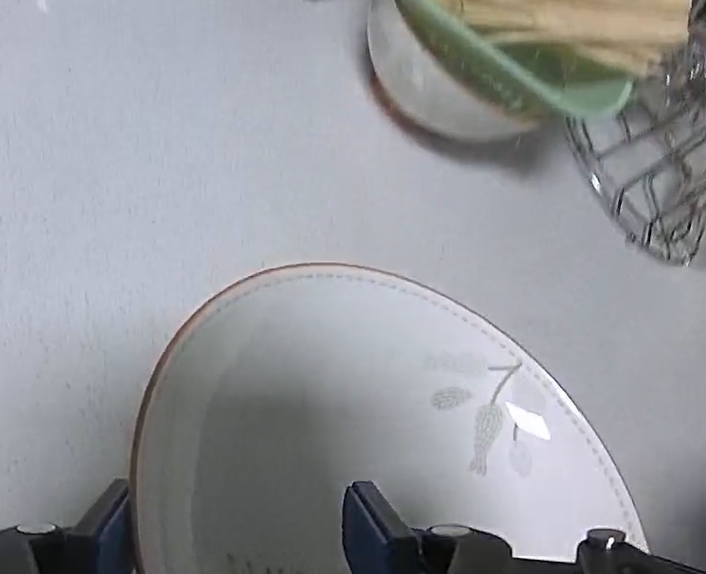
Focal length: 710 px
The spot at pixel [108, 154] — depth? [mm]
Somewhere near 283 millimetres.
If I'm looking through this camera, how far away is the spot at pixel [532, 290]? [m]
Approximately 0.393 metres.
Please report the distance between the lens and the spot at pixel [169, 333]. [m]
0.268 metres from the camera.
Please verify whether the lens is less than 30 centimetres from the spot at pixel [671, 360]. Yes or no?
no
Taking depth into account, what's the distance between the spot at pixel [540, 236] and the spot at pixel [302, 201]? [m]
That's roughly 0.162 metres.
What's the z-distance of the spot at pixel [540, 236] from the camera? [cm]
41.6 centimetres or so.
